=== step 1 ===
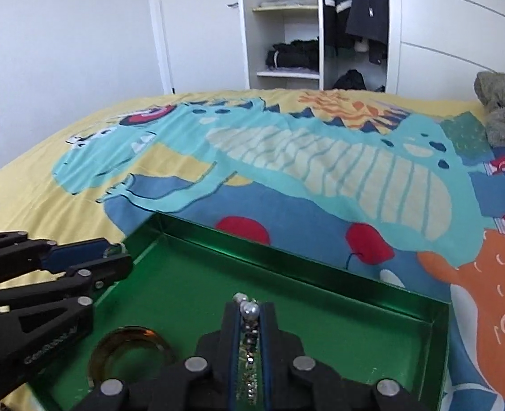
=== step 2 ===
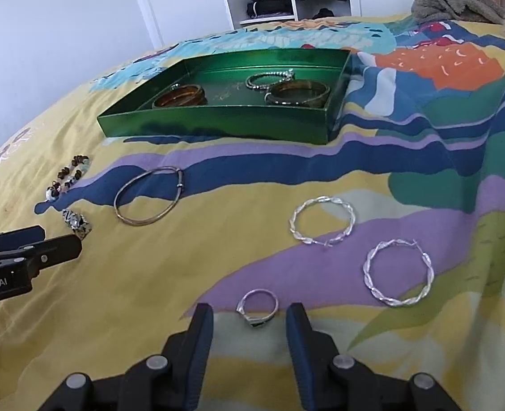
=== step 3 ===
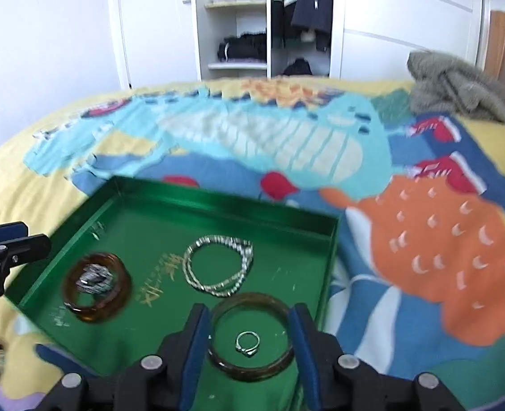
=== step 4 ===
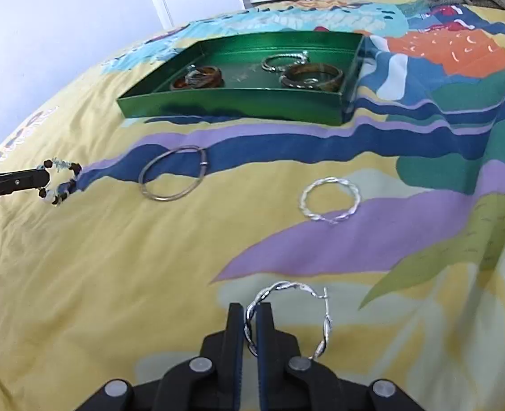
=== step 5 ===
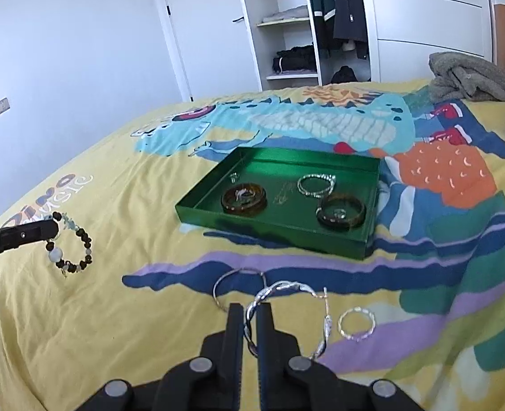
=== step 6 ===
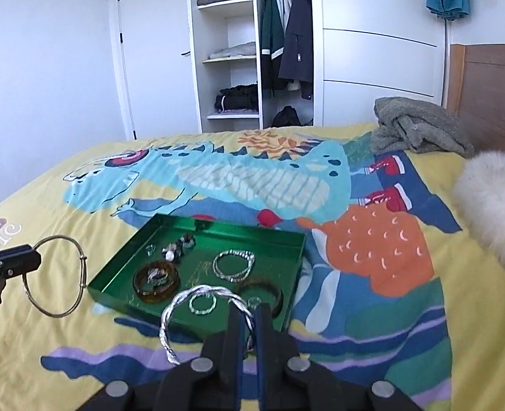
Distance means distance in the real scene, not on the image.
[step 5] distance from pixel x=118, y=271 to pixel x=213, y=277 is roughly 16.9cm
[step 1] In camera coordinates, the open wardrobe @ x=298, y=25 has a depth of 150.7cm.
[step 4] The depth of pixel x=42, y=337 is 15.5cm.
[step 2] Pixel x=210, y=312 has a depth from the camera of 10.4cm.
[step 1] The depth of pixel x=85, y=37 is 143.0cm.
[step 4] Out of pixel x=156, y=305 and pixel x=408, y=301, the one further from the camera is pixel x=156, y=305.
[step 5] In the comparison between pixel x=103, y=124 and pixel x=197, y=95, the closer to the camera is pixel x=103, y=124.
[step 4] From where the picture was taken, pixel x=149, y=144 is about 27.8cm away.
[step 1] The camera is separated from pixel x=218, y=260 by 26.2cm.
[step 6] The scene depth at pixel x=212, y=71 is 170.2cm.
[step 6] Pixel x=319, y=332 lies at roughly 30.6cm from the camera.
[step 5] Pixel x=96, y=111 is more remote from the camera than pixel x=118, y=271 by 143.3cm.
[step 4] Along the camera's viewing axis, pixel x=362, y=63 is 29.4cm out.
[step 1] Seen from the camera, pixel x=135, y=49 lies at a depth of 188.9cm.
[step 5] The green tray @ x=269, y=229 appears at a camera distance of 36.9cm.
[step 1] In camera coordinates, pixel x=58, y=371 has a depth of 16.4cm.
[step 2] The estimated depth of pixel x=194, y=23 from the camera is 200.2cm.
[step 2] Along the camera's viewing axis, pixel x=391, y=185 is 16.4cm out.
